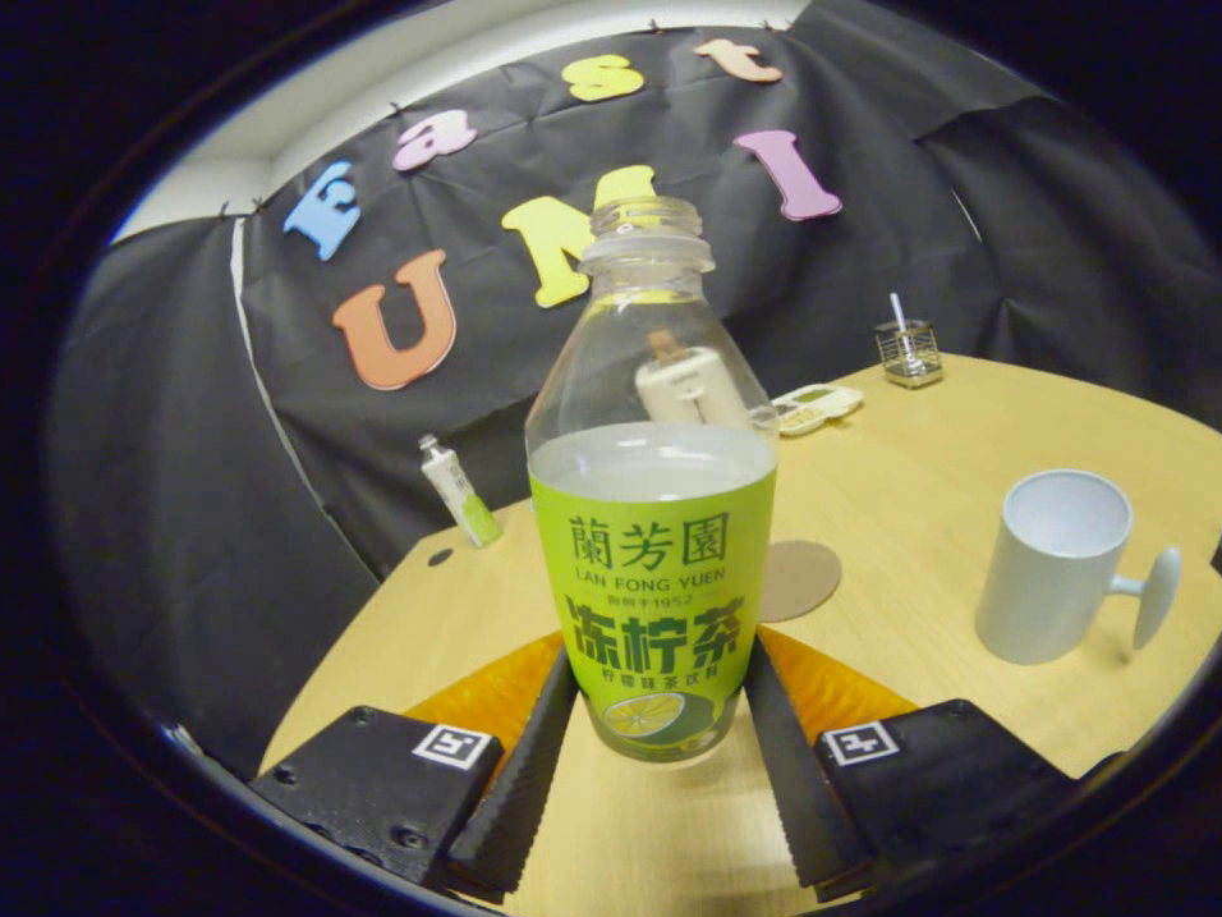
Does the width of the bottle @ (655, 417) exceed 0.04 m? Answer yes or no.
yes
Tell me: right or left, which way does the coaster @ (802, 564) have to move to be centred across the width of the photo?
left
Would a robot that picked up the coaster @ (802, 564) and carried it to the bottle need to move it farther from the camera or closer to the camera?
closer
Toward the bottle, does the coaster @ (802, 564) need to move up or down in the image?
up
